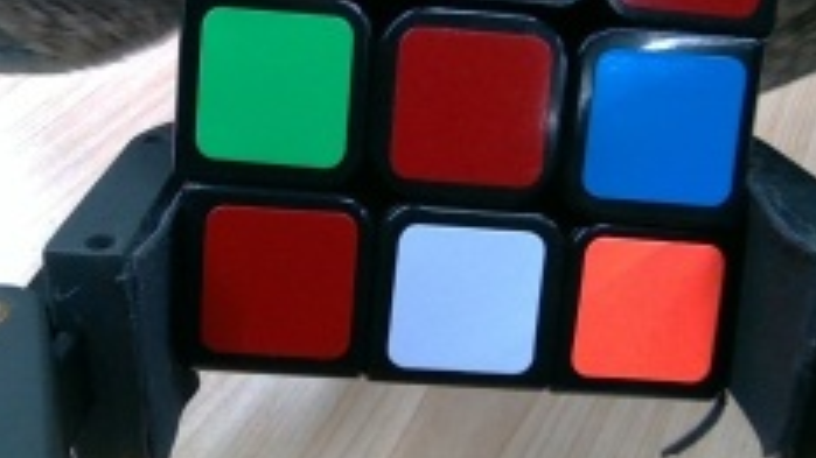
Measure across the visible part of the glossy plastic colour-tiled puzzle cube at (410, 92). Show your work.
Actual size ≈ 6.1 cm
Opposite edges: (179, 72), (751, 123)
Size in the image = sqrt((751 - 179)^2 + (123 - 72)^2) = 574 px
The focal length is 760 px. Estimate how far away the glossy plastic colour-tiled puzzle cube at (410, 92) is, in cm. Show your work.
Distance from the camera = focal length * actual size / size in the image = 760 * 6.1 / 574 = 8.1 cm
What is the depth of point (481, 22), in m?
0.080
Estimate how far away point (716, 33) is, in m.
0.079
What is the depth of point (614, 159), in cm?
8.1
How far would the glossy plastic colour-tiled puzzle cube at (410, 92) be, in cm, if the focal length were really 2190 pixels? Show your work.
Distance from the camera = focal length * actual size / size in the image = 2190 * 6.1 / 574 = 23.3 cm
